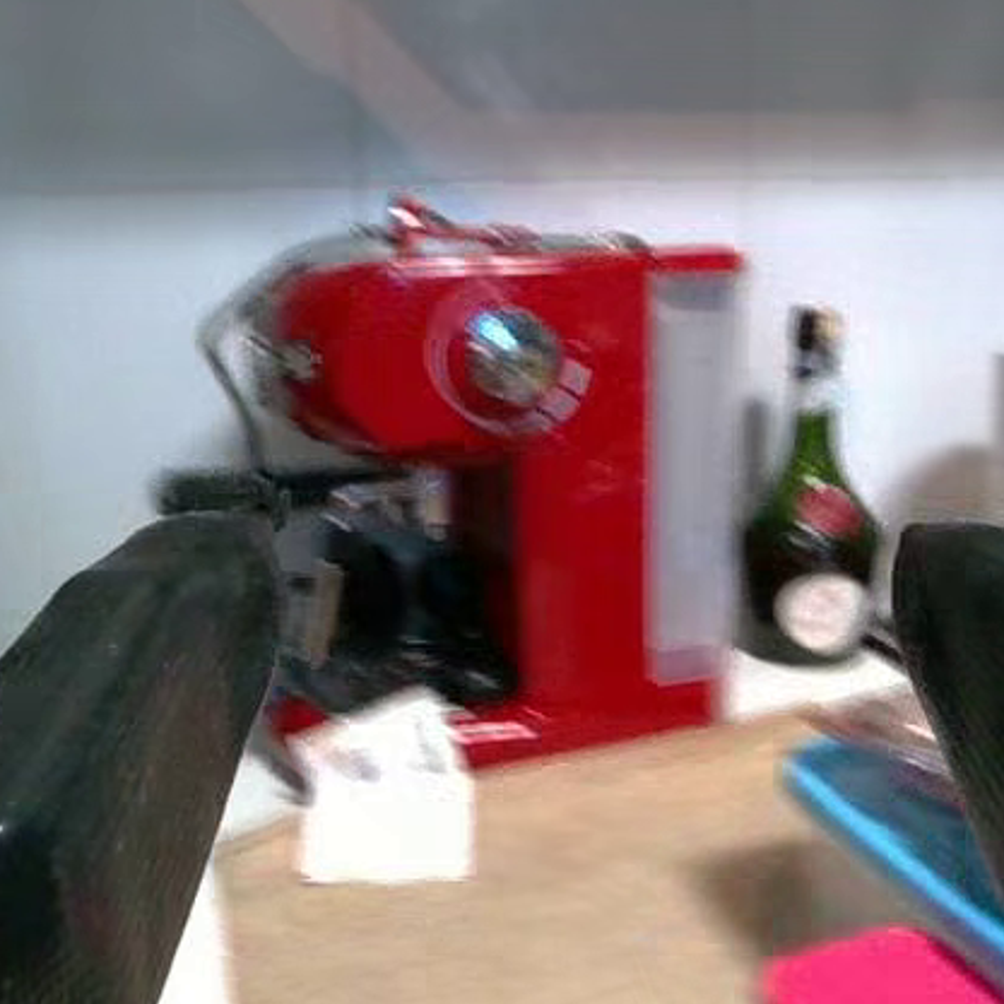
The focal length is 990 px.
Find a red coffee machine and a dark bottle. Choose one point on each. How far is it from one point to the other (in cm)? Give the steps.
Red coffee machine: pixel (547, 371), depth ≈ 48.7 cm
Dark bottle: pixel (810, 540), depth ≈ 64.9 cm
Gap across the image ≈ 20.3 cm
Depth gap = 64.9 − 48.7 = 16.2 cm
Total distance = √(gap across the image² + depth gap²) = √(20.3² + 16.2²) = 26.0 cm
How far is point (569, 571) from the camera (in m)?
0.51
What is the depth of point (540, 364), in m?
0.48
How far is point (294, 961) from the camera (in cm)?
35.6
